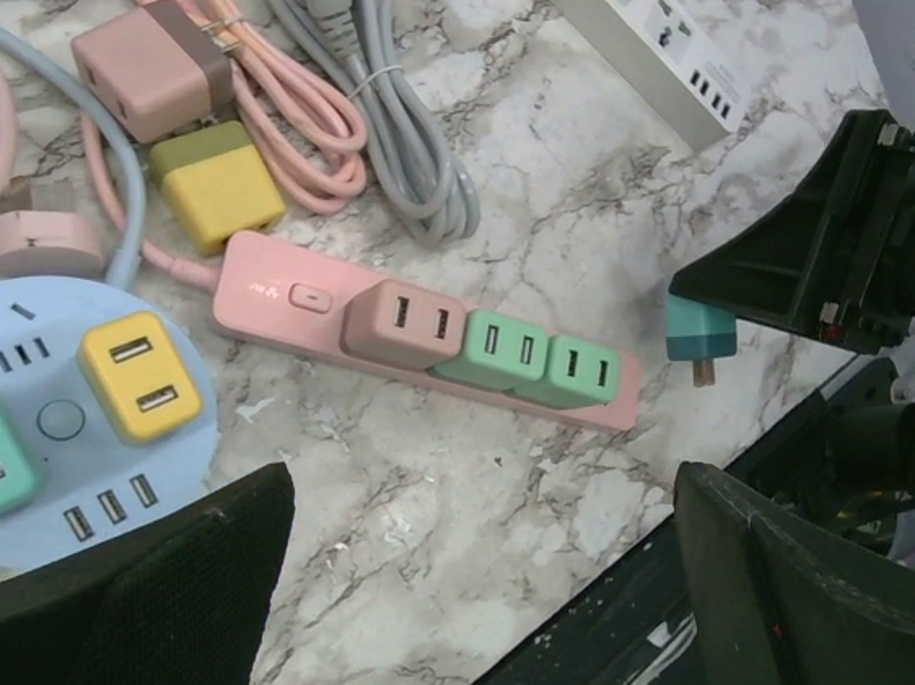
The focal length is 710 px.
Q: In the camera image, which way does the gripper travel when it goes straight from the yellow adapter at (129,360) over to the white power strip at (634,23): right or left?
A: right
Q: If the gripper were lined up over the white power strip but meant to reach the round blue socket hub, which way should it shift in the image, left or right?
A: left
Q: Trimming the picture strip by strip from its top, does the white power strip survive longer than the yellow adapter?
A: no
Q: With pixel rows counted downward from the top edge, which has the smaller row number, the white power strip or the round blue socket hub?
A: the white power strip
